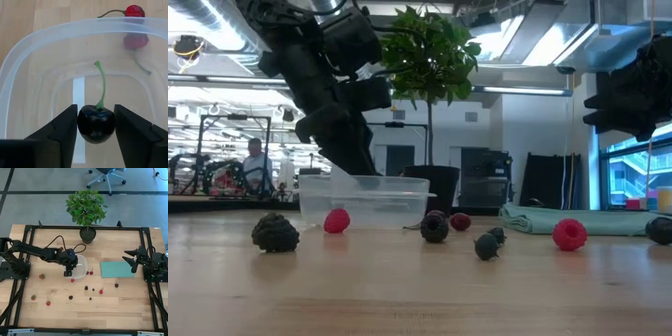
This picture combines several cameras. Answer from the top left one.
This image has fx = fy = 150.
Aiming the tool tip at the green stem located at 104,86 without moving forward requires one centimetre to the right and zero centimetres up.
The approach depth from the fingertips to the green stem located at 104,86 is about four centimetres.
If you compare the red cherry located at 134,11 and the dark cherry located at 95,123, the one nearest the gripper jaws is the dark cherry.
